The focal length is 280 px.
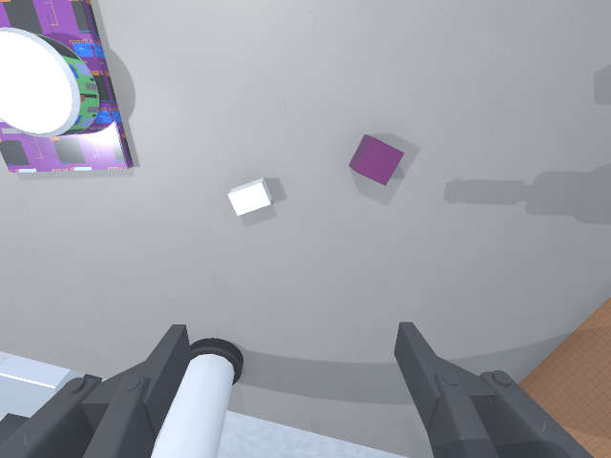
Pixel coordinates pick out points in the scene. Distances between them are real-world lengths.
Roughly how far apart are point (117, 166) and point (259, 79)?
0.584ft

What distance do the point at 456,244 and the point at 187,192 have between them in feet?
1.15

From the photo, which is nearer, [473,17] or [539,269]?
[473,17]

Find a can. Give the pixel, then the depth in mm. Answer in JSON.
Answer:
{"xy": [44, 86], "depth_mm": 240}

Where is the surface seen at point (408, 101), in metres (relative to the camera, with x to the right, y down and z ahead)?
(0.111, -0.138, 0.302)

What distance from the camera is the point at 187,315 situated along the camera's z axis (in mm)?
399

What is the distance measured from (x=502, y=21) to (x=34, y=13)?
437 mm

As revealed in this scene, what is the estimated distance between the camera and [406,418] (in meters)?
0.51

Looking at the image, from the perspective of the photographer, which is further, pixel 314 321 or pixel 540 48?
pixel 314 321

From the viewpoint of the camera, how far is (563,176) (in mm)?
344

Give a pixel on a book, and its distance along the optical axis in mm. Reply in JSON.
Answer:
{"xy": [107, 125], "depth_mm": 286}

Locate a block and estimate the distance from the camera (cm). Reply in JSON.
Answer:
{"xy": [250, 197], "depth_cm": 31.0}

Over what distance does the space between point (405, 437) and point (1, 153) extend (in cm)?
73.6

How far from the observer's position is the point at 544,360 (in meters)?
0.47

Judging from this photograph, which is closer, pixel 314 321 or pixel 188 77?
pixel 188 77

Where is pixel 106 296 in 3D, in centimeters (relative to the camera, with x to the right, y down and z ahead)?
(-27.0, 9.1, 38.0)

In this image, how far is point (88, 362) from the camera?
0.42m

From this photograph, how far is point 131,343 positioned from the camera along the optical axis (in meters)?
0.41

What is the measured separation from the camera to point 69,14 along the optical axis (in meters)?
0.25

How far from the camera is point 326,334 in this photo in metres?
0.42
